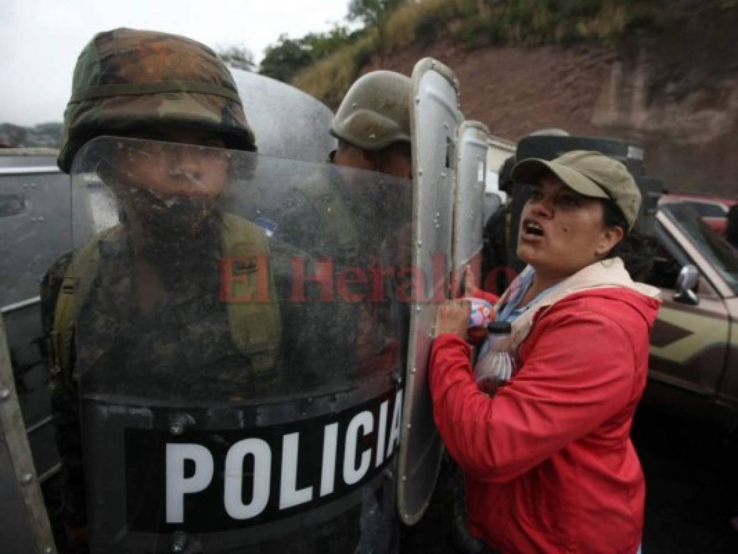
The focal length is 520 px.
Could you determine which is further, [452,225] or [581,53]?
[581,53]

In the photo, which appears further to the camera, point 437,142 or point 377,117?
point 377,117

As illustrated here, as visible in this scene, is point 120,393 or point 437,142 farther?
point 437,142

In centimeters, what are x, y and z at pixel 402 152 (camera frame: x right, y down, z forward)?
(13, -47, 198)

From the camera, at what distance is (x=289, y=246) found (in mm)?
1094

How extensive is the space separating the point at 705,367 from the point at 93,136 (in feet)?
11.8

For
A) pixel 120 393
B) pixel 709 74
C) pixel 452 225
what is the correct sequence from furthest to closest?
pixel 709 74 → pixel 452 225 → pixel 120 393

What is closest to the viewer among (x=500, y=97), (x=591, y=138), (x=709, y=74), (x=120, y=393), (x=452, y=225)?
(x=120, y=393)

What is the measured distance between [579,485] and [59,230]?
2.03 m

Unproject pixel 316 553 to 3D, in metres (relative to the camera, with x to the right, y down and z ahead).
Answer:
(-0.12, 0.63, 1.17)

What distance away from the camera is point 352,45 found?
2239cm

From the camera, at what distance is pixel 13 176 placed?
189 cm

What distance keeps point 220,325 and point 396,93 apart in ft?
4.34

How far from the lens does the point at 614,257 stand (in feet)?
4.70

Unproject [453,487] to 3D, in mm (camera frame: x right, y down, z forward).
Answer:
(416, 1037, 2549)

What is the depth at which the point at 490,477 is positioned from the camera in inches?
46.5

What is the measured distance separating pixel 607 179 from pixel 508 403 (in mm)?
639

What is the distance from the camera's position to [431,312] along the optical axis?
58.6 inches

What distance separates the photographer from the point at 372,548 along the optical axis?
1.33 meters

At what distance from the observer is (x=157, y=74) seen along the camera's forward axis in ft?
3.73

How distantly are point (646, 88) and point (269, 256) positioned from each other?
623 inches

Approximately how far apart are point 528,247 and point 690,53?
15510 mm

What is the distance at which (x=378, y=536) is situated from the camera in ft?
4.43
